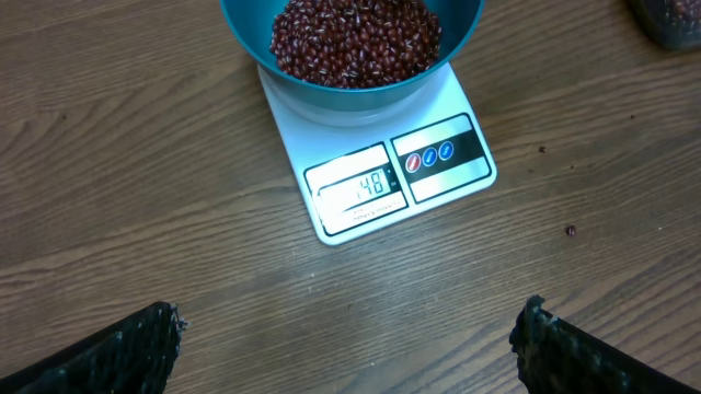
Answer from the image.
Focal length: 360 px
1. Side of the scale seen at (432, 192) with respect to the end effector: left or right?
right
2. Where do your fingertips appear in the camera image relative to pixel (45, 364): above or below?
In the camera image, the fingertips are above pixel (45, 364).
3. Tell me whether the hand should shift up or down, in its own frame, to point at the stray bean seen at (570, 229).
It's down.
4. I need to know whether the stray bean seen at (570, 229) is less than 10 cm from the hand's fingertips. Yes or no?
no
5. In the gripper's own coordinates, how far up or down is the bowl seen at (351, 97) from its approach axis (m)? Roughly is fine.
The up/down move of the end effector in its own frame that lines it up with the bowl seen at (351, 97) is 0.03 m up.
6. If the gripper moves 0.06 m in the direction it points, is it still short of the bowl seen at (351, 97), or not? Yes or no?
yes
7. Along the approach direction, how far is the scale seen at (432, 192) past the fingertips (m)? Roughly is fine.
Estimated 0.18 m.
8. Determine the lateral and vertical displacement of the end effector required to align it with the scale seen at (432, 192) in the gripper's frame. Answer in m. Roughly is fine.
It's 0.06 m to the right and 0.05 m down in the gripper's frame.
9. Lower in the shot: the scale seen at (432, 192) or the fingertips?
The fingertips are lower in the shot.
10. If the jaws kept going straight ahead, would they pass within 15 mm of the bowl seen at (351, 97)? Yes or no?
no
